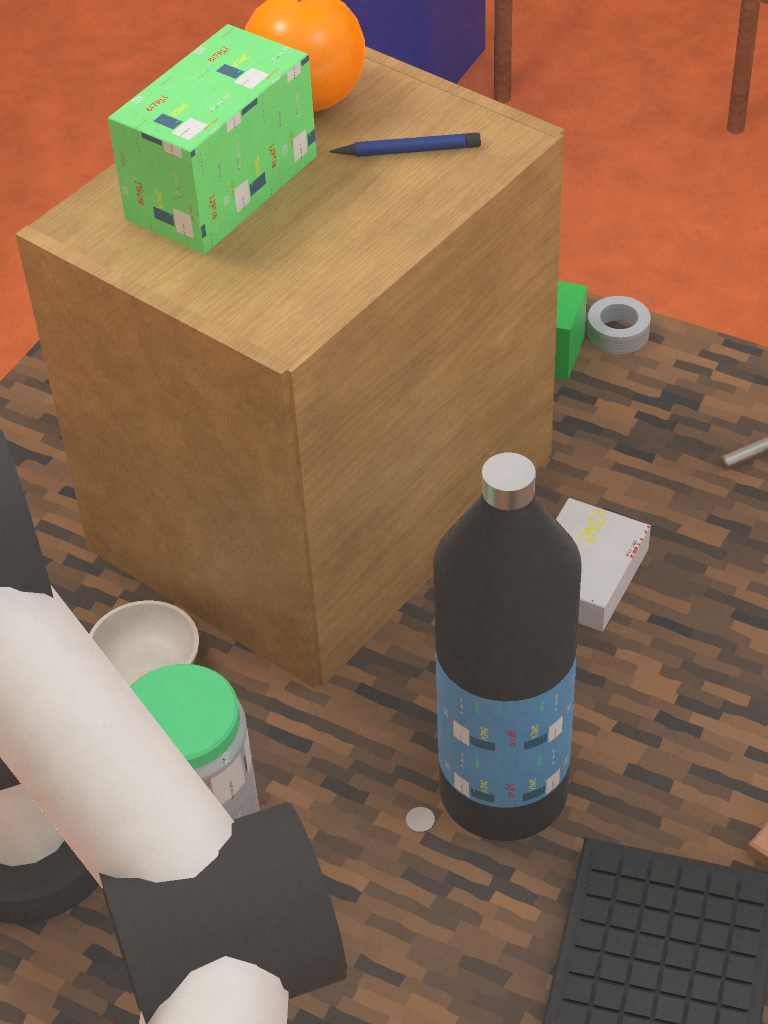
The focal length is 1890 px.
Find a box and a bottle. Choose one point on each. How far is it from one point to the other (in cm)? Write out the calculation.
Box: at (214, 137), depth ≈ 116.3 cm
Bottle: at (505, 657), depth ≈ 111.9 cm
Gap across the image ≈ 36.2 cm
Depth gap = 116.3 - 111.9 = 4.4 cm
Straight-line distance = √(gap across the image² + depth gap²) = √(36.2² + 4.4²) = 36.5 cm
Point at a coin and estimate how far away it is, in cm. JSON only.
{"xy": [420, 819], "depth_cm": 127.7}
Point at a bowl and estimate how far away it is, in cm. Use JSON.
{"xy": [146, 638], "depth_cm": 138.8}
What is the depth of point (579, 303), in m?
1.543
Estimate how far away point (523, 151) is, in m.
1.269
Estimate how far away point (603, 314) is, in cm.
159.8
